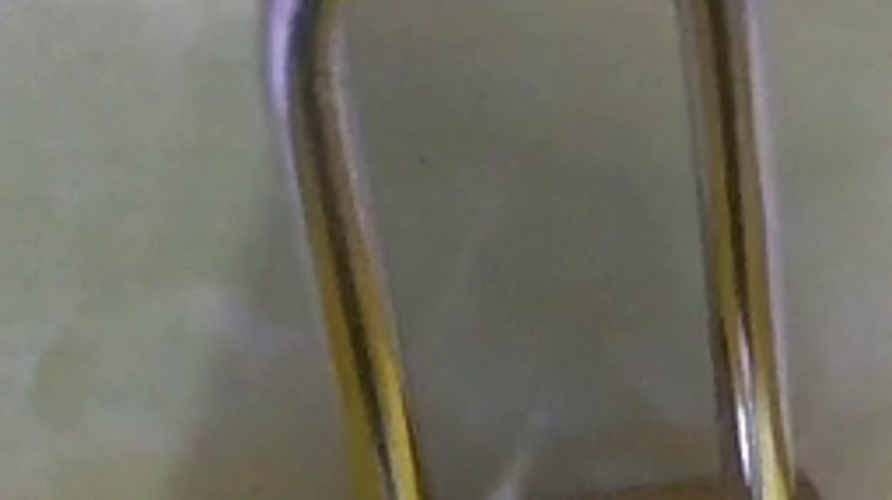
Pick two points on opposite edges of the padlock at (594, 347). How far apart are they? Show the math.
Actual size ≈ 2.5 cm
Edge pixels: (341, 383), (774, 323)
Apparent size = √((774 − 341)² + (383 − 323)²) = 437 px
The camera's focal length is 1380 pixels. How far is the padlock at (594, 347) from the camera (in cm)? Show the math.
Depth = focal length × actual size / apparent size = 1380 × 2.5 / 437 = 7.9 cm
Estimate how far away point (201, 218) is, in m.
0.095
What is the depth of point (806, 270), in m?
0.107
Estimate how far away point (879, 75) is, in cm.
11.0
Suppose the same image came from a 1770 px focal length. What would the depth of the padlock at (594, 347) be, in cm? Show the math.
Depth = focal length × actual size / apparent size = 1770 × 2.5 / 437 = 10.1 cm
